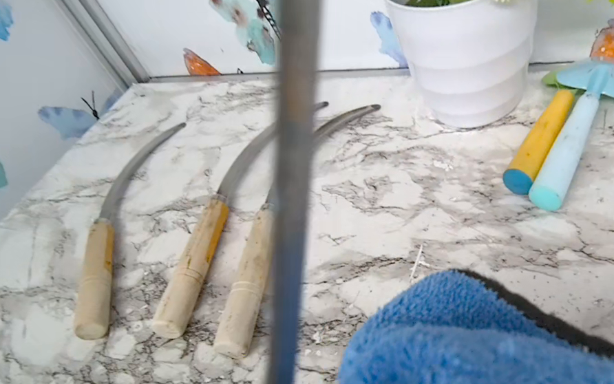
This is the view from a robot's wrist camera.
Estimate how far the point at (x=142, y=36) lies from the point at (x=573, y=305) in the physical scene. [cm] Around 66.6 centimetres, point to point.
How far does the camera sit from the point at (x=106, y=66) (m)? 0.770 metres.
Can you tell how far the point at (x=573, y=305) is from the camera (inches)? Estimated at 10.3 inches.
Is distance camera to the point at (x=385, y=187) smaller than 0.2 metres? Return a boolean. False
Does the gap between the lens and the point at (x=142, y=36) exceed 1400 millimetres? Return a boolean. False
